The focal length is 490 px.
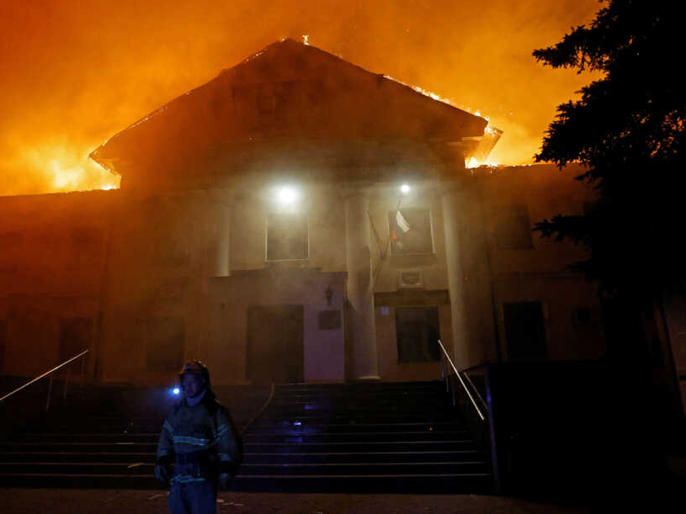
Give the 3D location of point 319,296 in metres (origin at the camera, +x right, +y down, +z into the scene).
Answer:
(-0.73, 1.21, 14.86)

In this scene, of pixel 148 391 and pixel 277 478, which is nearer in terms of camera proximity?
pixel 277 478

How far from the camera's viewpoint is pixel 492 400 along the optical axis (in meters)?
7.83

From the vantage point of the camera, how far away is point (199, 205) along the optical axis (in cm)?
1628

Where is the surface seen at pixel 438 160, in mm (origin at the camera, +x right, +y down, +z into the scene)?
(3074, -3142, 16247)

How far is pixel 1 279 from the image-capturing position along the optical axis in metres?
17.0

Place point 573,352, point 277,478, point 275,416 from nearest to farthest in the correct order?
point 277,478 < point 275,416 < point 573,352

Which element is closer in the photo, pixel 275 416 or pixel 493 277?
pixel 275 416

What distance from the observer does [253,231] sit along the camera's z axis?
1734 centimetres

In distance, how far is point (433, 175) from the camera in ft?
53.1

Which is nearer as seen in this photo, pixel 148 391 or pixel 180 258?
pixel 148 391

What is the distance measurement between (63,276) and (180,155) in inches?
236

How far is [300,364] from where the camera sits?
15.4 meters

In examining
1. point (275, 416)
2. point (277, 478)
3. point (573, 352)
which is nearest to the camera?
point (277, 478)

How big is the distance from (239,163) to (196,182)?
1578 millimetres

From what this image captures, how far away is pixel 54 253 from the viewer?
17124 millimetres

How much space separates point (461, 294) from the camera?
50.7 ft

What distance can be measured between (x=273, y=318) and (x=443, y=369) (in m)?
5.54

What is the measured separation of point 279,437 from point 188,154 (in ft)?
35.9

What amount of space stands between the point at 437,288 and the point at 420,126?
214 inches

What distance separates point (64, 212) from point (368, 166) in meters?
11.2

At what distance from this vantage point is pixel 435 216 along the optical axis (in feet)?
56.8

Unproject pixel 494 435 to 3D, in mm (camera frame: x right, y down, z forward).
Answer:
(2351, 2781, 7663)
